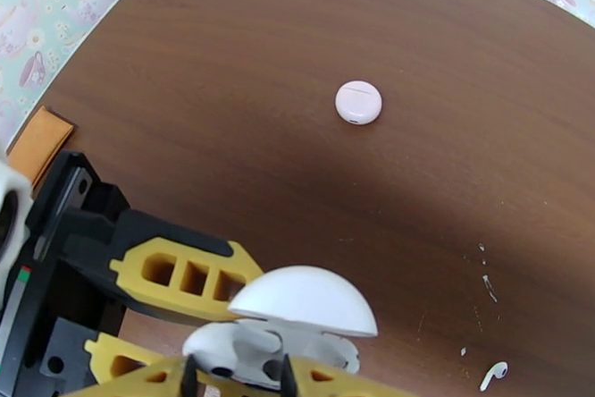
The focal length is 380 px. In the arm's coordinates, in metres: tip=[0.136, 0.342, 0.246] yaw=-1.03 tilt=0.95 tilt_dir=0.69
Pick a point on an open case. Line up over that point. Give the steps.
Open case: pixel (303, 310)
Where the gripper would land: (262, 369)
Error right in the picture: about 0.013 m
Error up in the picture: about 0.017 m
Picture right, in the arm's axes = (cos(yaw), sin(yaw)) = (cos(-1.03), sin(-1.03)) = (0.515, -0.857)
Picture up, in the arm's axes = (-sin(yaw), cos(yaw)) = (0.857, 0.515)
Move = error right * picture right + error up * picture up = 0.013 * (0.515, -0.857) + 0.017 * (0.857, 0.515) = (0.021, -0.002) m
Goal = tip + move = (0.136, 0.342) + (0.021, -0.002) = (0.157, 0.340) m
Length of the move = sqrt(0.021^2 + (-0.002)^2) = 0.021 m
Lined up before moving (within 0.02 m)? 0.021 >= 0.02, so no
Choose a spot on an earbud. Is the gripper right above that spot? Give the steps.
Earbud: pixel (236, 353)
Where the gripper would land: (262, 369)
Error right in the picture: about -0.007 m
Error up in the picture: about 0.005 m
Picture right, in the arm's axes = (cos(yaw), sin(yaw)) = (cos(-1.03), sin(-1.03)) = (0.515, -0.857)
Picture up, in the arm's axes = (-sin(yaw), cos(yaw)) = (0.857, 0.515)
Move = error right * picture right + error up * picture up = -0.007 * (0.515, -0.857) + 0.005 * (0.857, 0.515) = (0.001, 0.009) m
Goal = tip + move = (0.136, 0.342) + (0.001, 0.009) = (0.137, 0.351) m
Length of the move = sqrt(0.001^2 + 0.009^2) = 0.009 m
Lined up (within 0.02 m)? 0.009 < 0.02, so yes
